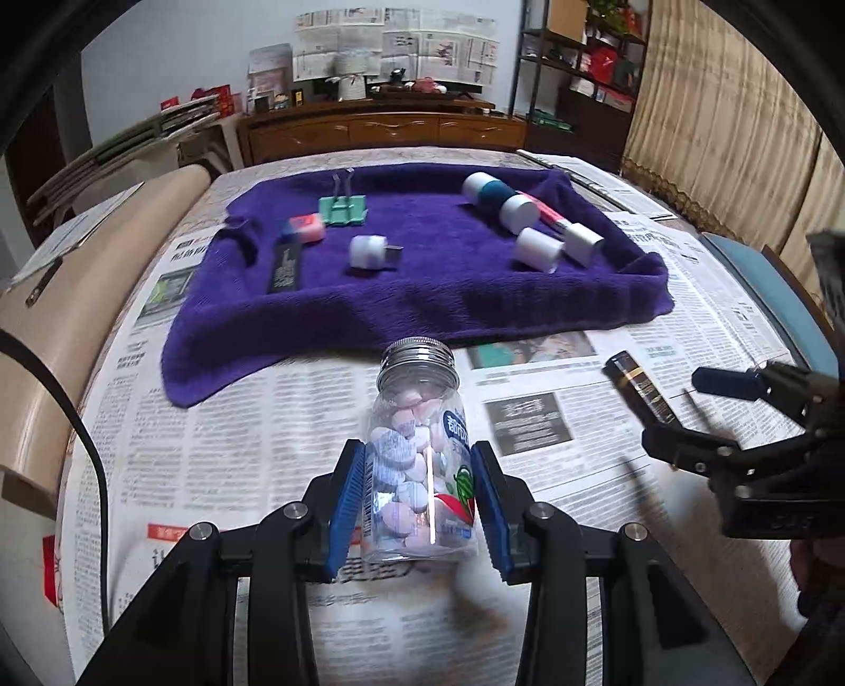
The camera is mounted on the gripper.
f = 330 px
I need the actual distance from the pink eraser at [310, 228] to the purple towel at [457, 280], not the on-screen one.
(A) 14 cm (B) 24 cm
A
